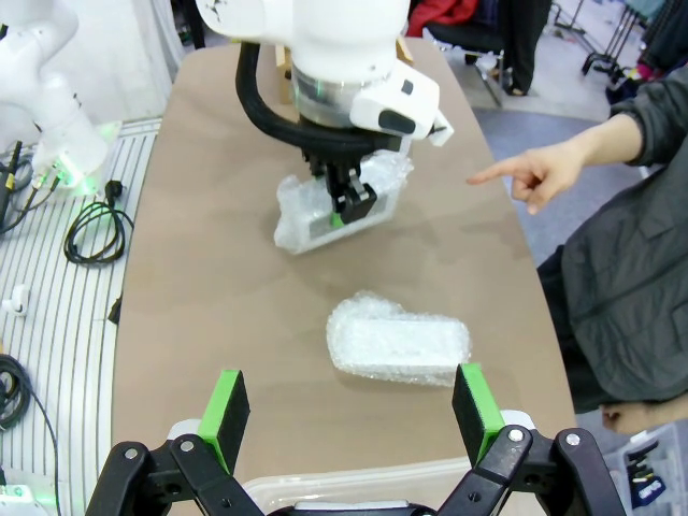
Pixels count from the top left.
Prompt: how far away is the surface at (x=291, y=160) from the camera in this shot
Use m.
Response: 0.613 metres or so.

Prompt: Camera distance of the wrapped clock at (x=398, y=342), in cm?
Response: 39.1 centimetres, roughly.

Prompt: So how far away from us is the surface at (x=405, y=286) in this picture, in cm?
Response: Its depth is about 51.3 centimetres.

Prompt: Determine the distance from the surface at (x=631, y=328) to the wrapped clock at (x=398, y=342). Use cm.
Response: Best guess: 38.8 centimetres.

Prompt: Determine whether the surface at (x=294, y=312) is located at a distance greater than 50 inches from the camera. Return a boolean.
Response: False

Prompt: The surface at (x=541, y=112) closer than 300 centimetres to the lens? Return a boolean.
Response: True

